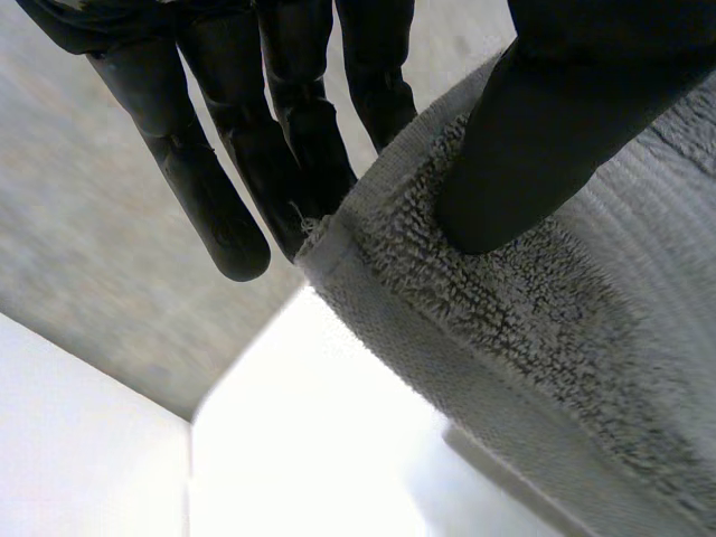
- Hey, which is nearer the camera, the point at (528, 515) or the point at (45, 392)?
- the point at (528, 515)
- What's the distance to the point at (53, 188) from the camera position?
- about 58 cm
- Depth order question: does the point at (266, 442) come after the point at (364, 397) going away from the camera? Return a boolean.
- true
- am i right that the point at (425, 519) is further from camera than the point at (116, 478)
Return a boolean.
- false
